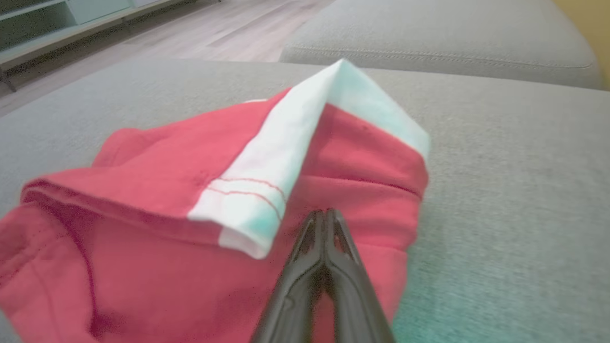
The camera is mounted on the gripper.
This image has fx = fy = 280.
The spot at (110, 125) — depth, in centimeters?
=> Somewhere near 27.3 centimeters.
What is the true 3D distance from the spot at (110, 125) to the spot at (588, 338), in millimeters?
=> Around 358 millimeters.
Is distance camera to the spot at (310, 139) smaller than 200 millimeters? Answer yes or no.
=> yes
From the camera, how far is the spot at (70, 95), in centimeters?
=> Roughly 37.0 centimeters from the viewpoint.
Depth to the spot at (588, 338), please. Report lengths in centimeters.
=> The camera is 9.1 centimeters from the spot at (588, 338).
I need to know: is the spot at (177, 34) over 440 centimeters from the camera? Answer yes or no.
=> no
